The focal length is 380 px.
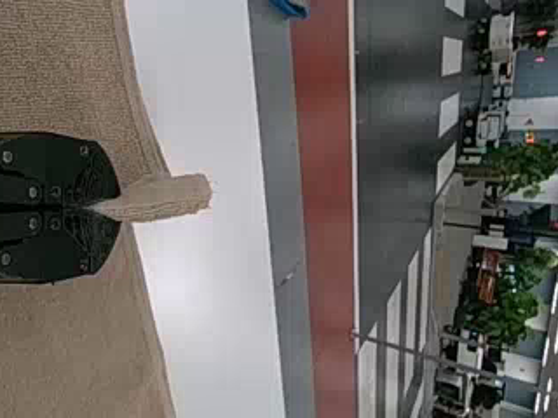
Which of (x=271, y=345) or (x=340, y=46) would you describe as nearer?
(x=271, y=345)

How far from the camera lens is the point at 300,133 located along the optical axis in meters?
2.344

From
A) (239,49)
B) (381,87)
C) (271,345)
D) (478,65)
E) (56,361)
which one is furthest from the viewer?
(478,65)

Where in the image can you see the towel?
[175, 197]

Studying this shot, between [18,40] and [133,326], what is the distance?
0.729ft

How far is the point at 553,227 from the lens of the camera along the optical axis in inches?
222.88

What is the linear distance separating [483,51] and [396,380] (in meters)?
8.336

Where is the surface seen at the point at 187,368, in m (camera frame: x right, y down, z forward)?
(-0.094, 0.163, 0.379)

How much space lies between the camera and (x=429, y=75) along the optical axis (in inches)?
205.06

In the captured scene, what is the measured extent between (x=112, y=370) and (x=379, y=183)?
3695 mm

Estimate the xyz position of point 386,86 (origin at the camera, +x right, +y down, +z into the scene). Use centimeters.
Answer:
(101.1, -117.3, 367.9)

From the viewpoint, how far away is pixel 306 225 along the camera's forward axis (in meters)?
2.533

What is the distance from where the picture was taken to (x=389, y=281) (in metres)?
4.402

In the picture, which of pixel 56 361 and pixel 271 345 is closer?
pixel 56 361

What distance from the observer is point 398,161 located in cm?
430.8

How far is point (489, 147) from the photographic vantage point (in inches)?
338.58

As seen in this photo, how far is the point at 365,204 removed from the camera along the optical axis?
352.4 centimetres

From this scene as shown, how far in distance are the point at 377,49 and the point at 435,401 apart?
265.02 inches
